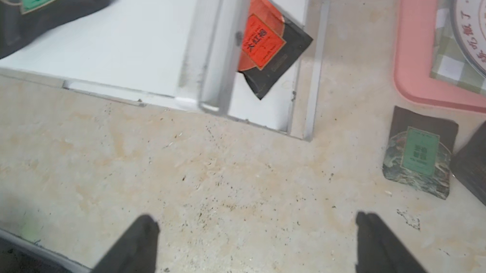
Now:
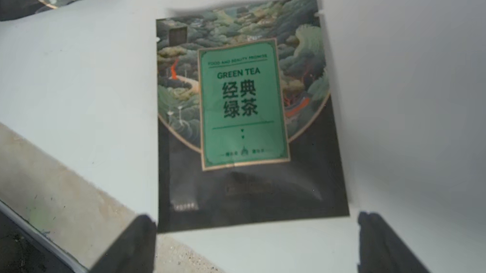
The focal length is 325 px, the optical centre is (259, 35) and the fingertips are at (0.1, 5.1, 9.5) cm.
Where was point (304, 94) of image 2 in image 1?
out of view
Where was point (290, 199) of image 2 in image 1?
[77, 8]
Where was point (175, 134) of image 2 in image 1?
[7, 3]
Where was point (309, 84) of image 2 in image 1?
out of view
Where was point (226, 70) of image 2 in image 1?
out of view
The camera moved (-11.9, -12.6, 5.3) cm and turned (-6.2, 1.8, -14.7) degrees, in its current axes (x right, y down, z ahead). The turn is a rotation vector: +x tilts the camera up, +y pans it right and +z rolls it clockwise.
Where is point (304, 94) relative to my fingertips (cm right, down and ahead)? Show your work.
Same point in image 1: out of view, so can't triangulate
Depth by eye ≈ 14.5 cm
Right of the camera ≈ 2.0 cm
Down from the camera ≈ 2.4 cm
From the fingertips = (right, down, depth) − fingertips = (2.0, 2.4, 14.5) − (0.1, 5.1, 9.5) = (1.9, -2.7, 5.0) cm
If I closed now, would that point be between the fingertips? no
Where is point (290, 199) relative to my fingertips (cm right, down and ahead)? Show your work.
Same point in image 1: (77, 8)
Lens distortion: small
Corrected for the turn = (77, 8) rotated by (6.2, -1.8, 14.7) degrees = (77, -77)
Disparity in y = -77 − 199 = -276 px
Pixels from centre = -77 − 35 = -112 px
Depth = (focal length × move down − pixels from centre × move ahead) ÷ disparity = (325 × (-12.6) − (-112) × 5.3) ÷ (-276) = (-4095 − (-593.6)) ÷ (-276) = -3501.4 ÷ (-276) = 12.7 cm
Right of the camera ≈ 1.2 cm
Down from the camera ≈ 5.9 cm
From the fingertips = (right, down, depth) − fingertips = (1.2, 5.9, 12.7) − (0.1, 5.1, 9.5) = (1.1, 0.8, 3.2) cm
If I closed now, would that point be between the fingertips? no
